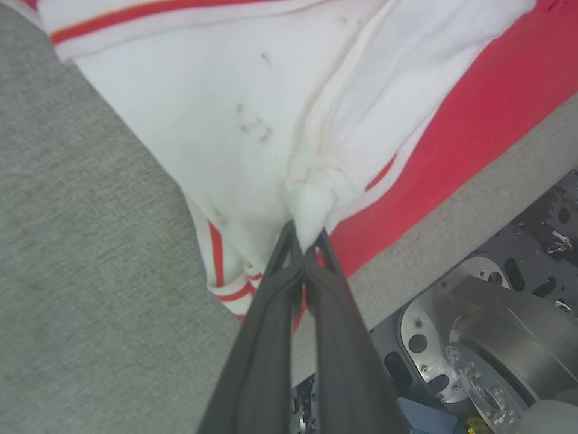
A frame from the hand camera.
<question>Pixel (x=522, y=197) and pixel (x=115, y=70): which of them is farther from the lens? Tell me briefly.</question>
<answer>Looks like pixel (x=522, y=197).</answer>
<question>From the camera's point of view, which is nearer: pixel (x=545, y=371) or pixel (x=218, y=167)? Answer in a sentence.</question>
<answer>Pixel (x=218, y=167) is nearer the lens.</answer>
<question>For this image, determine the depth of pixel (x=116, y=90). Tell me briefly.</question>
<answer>Approximately 112mm.</answer>
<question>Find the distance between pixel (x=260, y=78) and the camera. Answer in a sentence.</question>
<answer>I'd say 115mm.</answer>
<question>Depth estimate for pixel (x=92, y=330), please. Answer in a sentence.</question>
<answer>It's 128mm away.</answer>
